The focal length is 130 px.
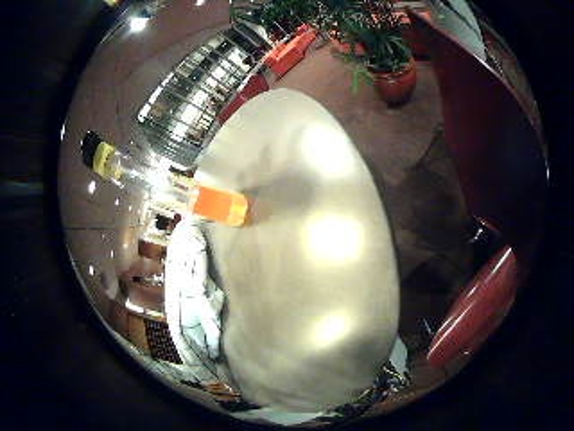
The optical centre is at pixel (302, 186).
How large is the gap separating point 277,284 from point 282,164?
10.8 centimetres

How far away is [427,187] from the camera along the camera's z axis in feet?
2.01

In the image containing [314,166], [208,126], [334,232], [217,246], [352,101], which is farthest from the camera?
[208,126]

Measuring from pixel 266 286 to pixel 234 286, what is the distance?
66mm

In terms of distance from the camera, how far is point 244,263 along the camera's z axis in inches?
4.76

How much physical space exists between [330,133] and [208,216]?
139 mm

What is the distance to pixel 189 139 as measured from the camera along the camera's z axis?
10.891ft

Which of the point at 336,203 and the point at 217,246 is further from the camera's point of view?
the point at 217,246

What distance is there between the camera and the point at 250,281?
108 mm

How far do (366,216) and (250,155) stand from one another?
0.18m

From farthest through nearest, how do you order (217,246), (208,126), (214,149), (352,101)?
(208,126) → (352,101) → (214,149) → (217,246)

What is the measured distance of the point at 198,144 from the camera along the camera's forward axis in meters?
3.62

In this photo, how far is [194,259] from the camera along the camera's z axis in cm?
15.0

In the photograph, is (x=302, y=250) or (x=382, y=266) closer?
(x=382, y=266)

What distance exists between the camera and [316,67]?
204.4 cm

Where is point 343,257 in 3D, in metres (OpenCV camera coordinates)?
(0.022, 0.044, 0.070)

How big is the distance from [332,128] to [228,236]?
0.18m

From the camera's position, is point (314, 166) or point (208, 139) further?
point (208, 139)

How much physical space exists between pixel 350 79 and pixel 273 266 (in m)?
1.88

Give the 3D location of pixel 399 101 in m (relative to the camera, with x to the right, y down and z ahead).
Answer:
(0.705, -0.598, 0.798)

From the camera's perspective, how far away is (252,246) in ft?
0.40

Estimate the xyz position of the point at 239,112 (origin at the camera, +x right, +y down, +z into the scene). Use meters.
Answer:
(-0.216, -0.221, 0.382)

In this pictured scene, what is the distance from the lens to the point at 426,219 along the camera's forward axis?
0.57m
